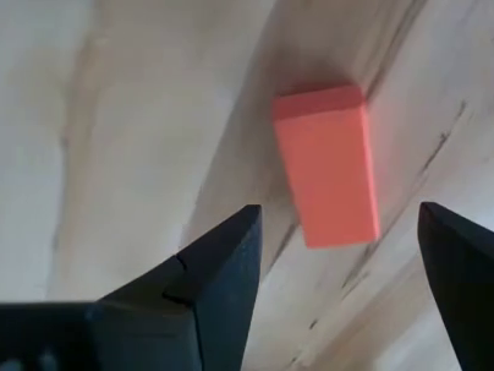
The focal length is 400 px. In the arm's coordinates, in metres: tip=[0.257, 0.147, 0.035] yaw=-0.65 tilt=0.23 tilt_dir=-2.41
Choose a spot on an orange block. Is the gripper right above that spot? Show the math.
Orange block: at (319, 119)
Where the gripper would land: (343, 160)
Error right in the image ≈ -0.008 m
Error up in the image ≈ 0.015 m
Image right, in the arm's axes = (cos(yaw), sin(yaw)) = (cos(-0.65), sin(-0.65)) = (0.796, -0.605)
Image up, in the arm's axes = (-sin(yaw), cos(yaw)) = (0.605, 0.796)
Move = error right · image right + error up · image up = -0.008 · (0.796, -0.605) + 0.015 · (0.605, 0.796) = (0.003, 0.017) m
Target = tip + move = (0.257, 0.147) + (0.003, 0.017) = (0.260, 0.164) m
Distance to move = √(0.003² + 0.017²) = 0.017 m
Lined up (within 0.02 m)? 0.017 < 0.02, so yes
